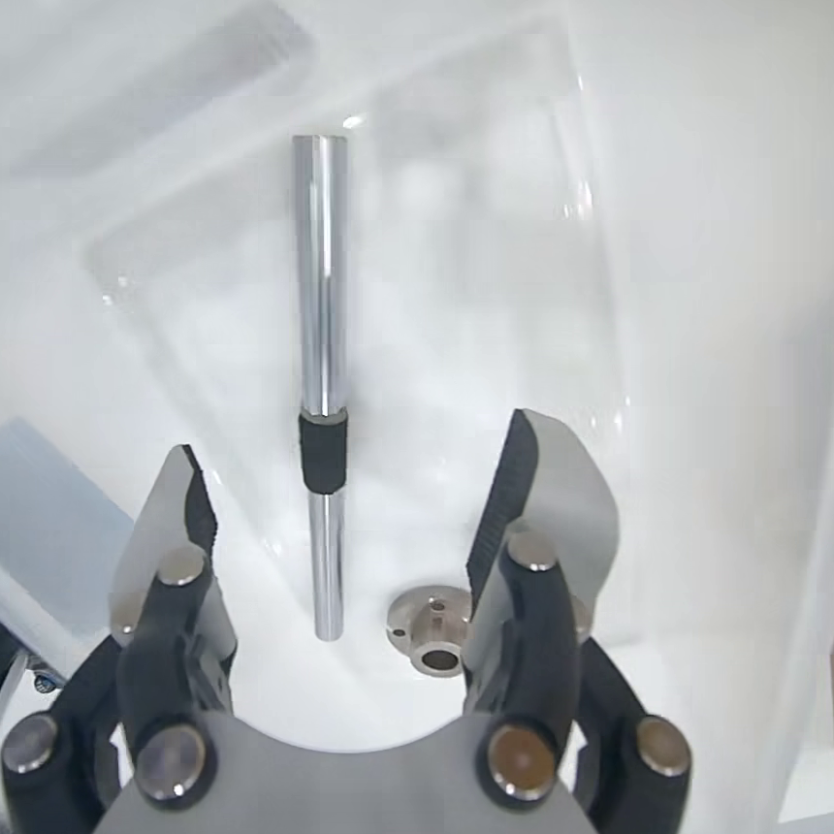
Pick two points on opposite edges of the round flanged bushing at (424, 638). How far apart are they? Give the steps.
Actual size ≈ 4.5 cm
Endpoints: (419, 672), (433, 585)
Size in pixels = sqrt((433 - 419)^2 + (672 - 585)^2) = 88 px
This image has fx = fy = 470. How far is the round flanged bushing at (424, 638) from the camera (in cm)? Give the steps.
Depth = focal length * actual size / size in pixels = 470 * 4.5 / 88 = 24.0 cm
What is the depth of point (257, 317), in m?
0.18
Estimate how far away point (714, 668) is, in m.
0.25
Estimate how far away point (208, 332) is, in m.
0.19
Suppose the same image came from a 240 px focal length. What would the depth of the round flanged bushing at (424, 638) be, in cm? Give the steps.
Depth = focal length * actual size / size in pixels = 240 * 4.5 / 88 = 12.3 cm
